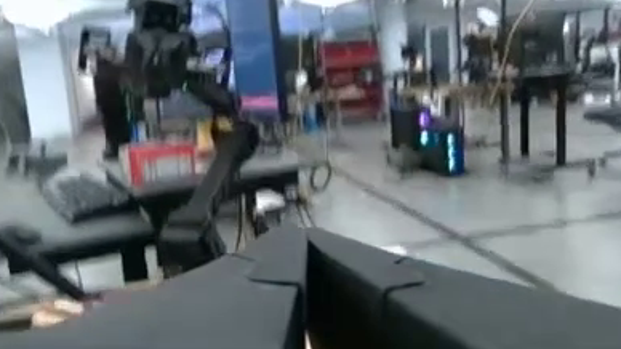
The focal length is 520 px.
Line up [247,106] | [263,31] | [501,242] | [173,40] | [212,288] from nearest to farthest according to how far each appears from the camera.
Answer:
1. [212,288]
2. [173,40]
3. [263,31]
4. [247,106]
5. [501,242]

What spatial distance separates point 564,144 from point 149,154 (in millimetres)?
4770

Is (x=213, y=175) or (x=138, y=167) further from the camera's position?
(x=138, y=167)

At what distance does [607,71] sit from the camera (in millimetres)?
5121

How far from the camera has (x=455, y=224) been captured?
3.846 metres

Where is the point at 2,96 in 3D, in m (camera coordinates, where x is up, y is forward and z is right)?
(0.718, 4.516, -2.856)

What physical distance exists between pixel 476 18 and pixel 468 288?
5.730 meters

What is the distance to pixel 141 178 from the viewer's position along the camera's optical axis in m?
1.150

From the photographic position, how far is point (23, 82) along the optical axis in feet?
14.804

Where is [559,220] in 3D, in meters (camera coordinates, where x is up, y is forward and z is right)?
(-0.313, 3.793, 1.714)

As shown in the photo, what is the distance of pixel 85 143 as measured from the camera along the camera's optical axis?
15.560ft

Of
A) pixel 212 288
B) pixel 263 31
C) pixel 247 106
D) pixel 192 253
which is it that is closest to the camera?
pixel 212 288

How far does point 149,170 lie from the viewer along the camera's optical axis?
115.6 centimetres

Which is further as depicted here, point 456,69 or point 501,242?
point 456,69

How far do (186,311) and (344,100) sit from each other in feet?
17.738

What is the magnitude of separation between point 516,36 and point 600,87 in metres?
1.256

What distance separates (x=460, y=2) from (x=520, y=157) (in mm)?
1667

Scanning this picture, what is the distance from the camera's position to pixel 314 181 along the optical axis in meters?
5.233

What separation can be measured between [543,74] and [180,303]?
5.190 metres

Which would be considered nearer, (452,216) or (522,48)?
(452,216)

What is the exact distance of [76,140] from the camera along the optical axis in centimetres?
471.5

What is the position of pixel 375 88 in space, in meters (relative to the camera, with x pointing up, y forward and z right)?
(0.887, 5.430, 0.651)

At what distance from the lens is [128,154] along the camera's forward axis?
113.9 centimetres
